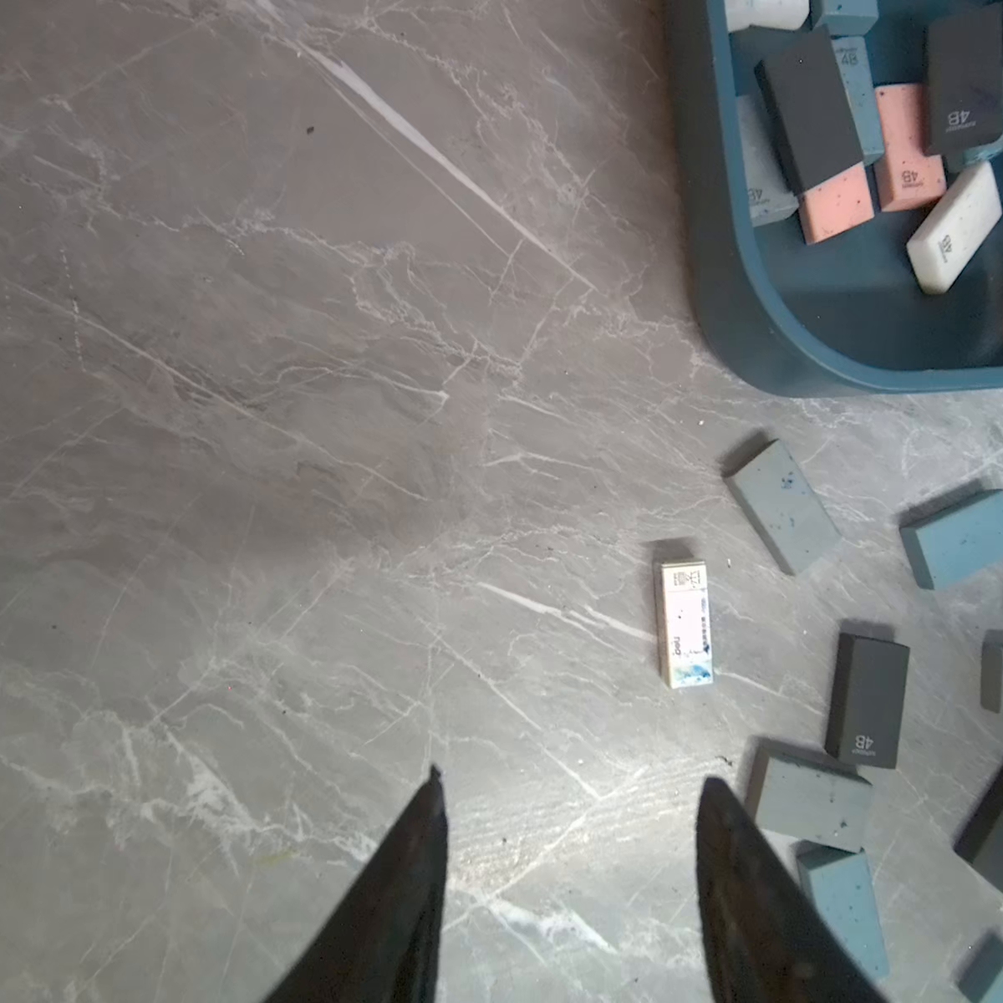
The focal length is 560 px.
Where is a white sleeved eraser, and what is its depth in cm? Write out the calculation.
Location: (684, 623)
Edges: (679, 560), (687, 686)
Size in the image = √((687 - 679)² + (686 - 560)²) = 126 px
Actual size ≈ 4.3 cm
Distance from the camera = focal length · actual size / size in the image = 560 · 4.3 / 126 = 19.1 cm
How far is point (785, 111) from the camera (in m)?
0.200
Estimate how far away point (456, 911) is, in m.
0.200
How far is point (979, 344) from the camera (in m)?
0.232
